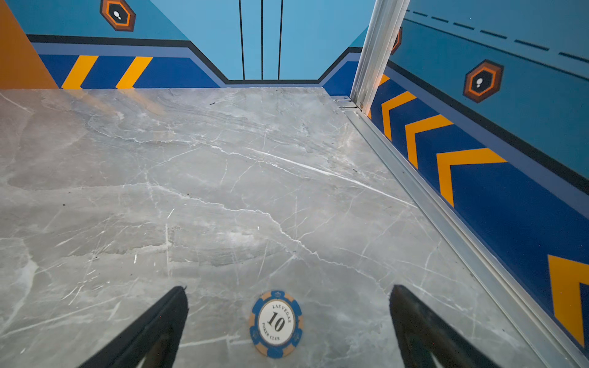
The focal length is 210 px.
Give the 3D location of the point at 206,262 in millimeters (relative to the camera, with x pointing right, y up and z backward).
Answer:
(-71, -69, -182)

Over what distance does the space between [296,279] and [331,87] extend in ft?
1.398

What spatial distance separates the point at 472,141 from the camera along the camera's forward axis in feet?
0.931

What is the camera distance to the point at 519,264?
0.239 metres

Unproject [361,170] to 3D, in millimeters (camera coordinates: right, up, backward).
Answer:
(104, 11, -289)

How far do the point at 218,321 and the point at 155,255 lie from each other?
8.0 cm

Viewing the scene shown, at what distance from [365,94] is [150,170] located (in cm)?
45.0

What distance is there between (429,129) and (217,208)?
0.353 metres

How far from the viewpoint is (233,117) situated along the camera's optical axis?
351mm

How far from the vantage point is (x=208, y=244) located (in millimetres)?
193

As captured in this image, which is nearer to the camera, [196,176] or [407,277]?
[407,277]

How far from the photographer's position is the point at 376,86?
1.498 feet

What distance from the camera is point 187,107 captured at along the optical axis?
0.359 m

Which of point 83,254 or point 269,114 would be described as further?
point 269,114

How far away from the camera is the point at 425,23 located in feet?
1.103

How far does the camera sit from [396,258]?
0.201m

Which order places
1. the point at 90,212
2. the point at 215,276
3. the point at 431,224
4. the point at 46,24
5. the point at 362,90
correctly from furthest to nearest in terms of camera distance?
the point at 362,90
the point at 46,24
the point at 431,224
the point at 90,212
the point at 215,276

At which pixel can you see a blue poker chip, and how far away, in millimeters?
(275,323), 155 millimeters
